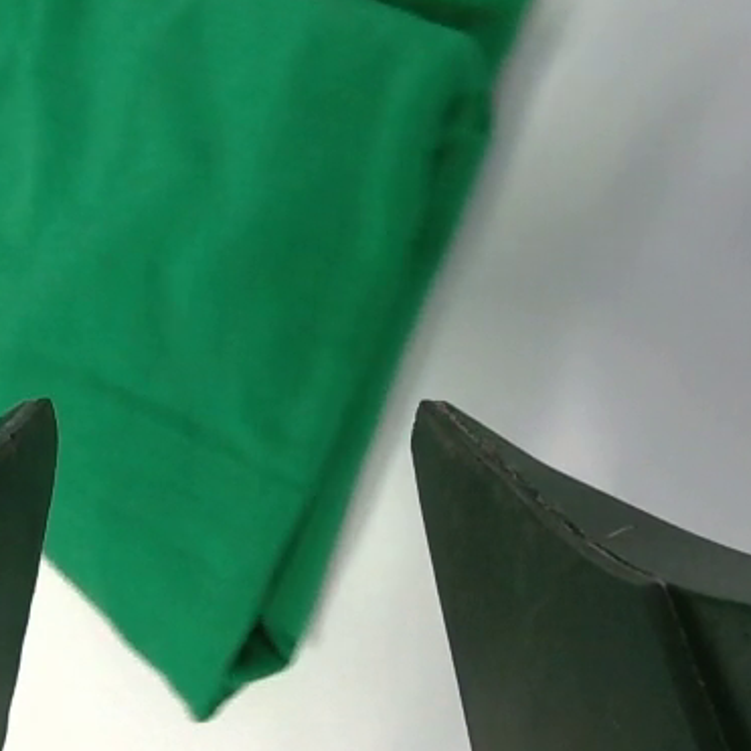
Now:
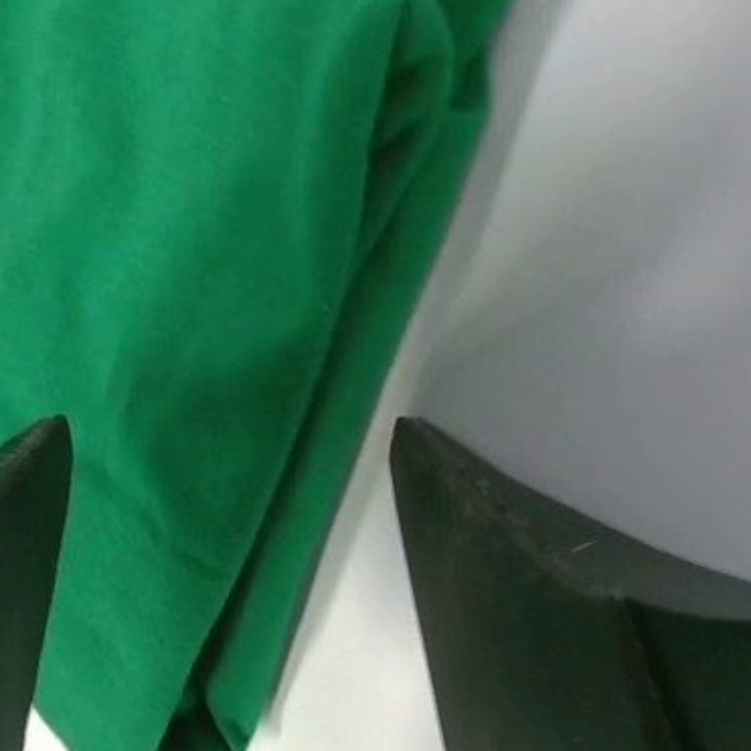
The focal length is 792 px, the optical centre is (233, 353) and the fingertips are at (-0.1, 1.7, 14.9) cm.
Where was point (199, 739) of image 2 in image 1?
[256, 649]
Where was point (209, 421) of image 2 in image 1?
[291, 369]
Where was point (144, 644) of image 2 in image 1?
[238, 551]
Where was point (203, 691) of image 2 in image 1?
[269, 600]
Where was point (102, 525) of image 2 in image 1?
[189, 463]
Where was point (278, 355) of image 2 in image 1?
[352, 314]
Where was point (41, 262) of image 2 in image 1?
[124, 251]
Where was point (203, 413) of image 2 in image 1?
[286, 364]
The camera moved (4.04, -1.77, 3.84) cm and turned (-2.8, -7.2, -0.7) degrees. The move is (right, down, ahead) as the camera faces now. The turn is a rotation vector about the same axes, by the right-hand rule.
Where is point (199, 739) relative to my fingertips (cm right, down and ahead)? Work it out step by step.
Match in image 1: (256, 649)
Lens distortion: small
With the camera's turn undone = (256, 649) rotated by (2.8, 7.2, 0.7) degrees = (352, 610)
Shift in x = 352 - 199 = 153 px
Pixels from centre = 352 - 233 = 119 px
Depth = (focal length * move right - pixels from centre * move ahead) / shift = (792 * 4.04 - 119 * 3.84) / 153 = (3199.68 - 456.96) / 153 = 2742.72 / 153 = 17.9 cm
Right of the camera: about -0.8 cm
Down from the camera: about 8.9 cm
Offset = (right, down, depth) - fingertips = (-0.8, 8.9, 17.9) - (-0.1, 1.7, 14.9) = (-0.7, 7.2, 3.0) cm
Between the fingers? no
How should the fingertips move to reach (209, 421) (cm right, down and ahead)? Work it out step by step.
Match in image 1: (291, 369)
Lens distortion: small
With the camera's turn undone = (291, 369) rotated by (2.8, 7.2, 0.7) degrees = (393, 332)
Shift in x = 393 - 209 = 184 px
Pixels from centre = 393 - 233 = 160 px
Depth = (focal length * move right - pixels from centre * move ahead) / shift = (792 * 4.04 - 160 * 3.84) / 184 = (3199.68 - 614.4) / 184 = 2585.28 / 184 = 14.1 cm
Right of the camera = (x - centre x) * depth / focal length = (209 - 233) * 14.1 / 792 = -0.4 cm
Down from the camera = (y - centre y) * depth / focal length = (421 - 353) * 14.1 / 792 = 1.2 cm
Offset = (right, down, depth) - fingertips = (-0.4, 1.2, 14.1) - (-0.1, 1.7, 14.9) = (-0.3, -0.5, -0.8) cm
Between the fingers? yes
